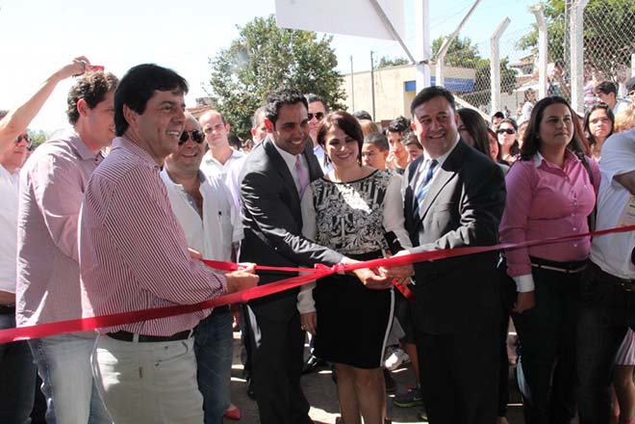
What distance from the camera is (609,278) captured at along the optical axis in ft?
9.56

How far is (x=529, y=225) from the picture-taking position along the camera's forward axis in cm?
315

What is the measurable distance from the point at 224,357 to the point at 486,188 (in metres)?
1.95

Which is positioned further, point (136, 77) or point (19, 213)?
point (19, 213)

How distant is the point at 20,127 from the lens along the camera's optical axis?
2.72 meters

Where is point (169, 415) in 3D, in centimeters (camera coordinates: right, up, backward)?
(-64, -88, -208)

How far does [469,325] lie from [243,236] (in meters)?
1.58

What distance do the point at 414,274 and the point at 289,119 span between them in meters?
1.26

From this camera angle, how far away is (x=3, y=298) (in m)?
2.85

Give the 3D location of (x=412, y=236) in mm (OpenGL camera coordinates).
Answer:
(597, -155, -3041)

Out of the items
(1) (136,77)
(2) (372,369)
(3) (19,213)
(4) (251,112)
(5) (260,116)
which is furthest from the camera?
(4) (251,112)

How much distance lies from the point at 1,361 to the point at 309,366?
2.73 m

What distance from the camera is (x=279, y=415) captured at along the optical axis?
10.3 feet

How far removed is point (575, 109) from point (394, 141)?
102 inches

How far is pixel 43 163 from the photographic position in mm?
2414

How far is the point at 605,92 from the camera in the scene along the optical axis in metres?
6.45

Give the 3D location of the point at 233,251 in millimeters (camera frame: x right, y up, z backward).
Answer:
(-740, -351, -4242)

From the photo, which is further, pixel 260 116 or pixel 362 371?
pixel 260 116

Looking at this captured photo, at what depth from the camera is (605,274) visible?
2.93 m

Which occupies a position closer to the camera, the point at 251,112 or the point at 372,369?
the point at 372,369

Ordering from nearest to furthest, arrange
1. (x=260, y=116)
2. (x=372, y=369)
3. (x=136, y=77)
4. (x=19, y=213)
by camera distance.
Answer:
(x=136, y=77), (x=19, y=213), (x=372, y=369), (x=260, y=116)

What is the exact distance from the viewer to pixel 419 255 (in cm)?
272

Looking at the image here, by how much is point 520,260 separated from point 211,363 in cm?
209
